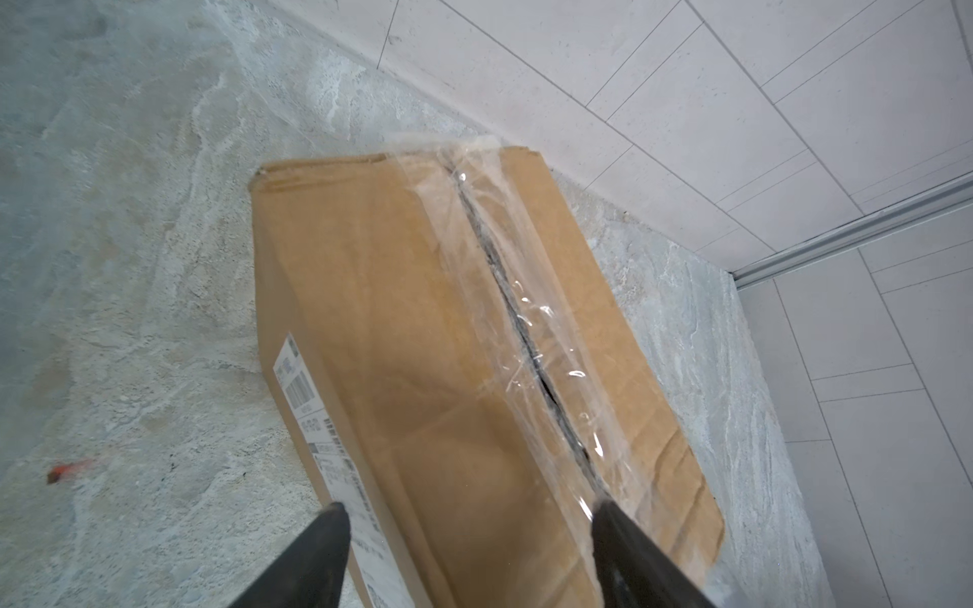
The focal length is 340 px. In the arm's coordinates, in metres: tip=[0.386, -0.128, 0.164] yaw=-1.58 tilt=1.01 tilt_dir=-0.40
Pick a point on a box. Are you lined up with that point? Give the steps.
Box: at (413, 446)
Spot straight below the gripper: (457, 519)
Error right in the image ≈ -0.014 m
Error up in the image ≈ 0.018 m
Image right, in the arm's axes = (cos(yaw), sin(yaw)) = (cos(-1.58), sin(-1.58)) = (-0.009, -1.000)
Image up, in the arm's axes = (-sin(yaw), cos(yaw)) = (1.000, -0.009)
Move = error right × image right + error up × image up = -0.014 × (-0.009, -1.000) + 0.018 × (1.000, -0.009) = (0.018, 0.014) m
Goal = tip + move = (0.386, -0.128) + (0.018, 0.014) = (0.404, -0.114) m
Length of the move = √(0.018² + 0.014²) = 0.023 m
Lined up (within 0.02 m)? 0.023 ≥ 0.02, so no
